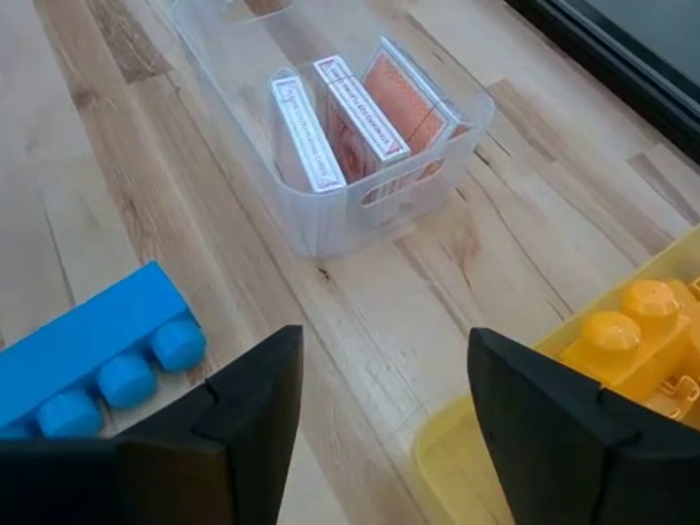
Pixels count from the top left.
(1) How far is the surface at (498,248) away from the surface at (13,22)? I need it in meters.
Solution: 0.467
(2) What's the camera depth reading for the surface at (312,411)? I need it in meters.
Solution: 0.268
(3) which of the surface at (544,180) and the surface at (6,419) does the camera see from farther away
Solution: surface at (544,180)
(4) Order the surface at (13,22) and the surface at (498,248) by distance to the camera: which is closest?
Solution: surface at (498,248)
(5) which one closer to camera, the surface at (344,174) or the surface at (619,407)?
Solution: surface at (619,407)
